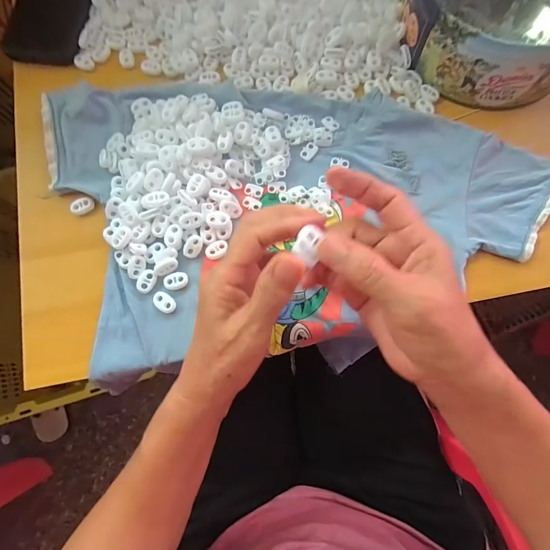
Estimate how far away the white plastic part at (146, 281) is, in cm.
31.0
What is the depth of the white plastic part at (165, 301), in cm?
30.8
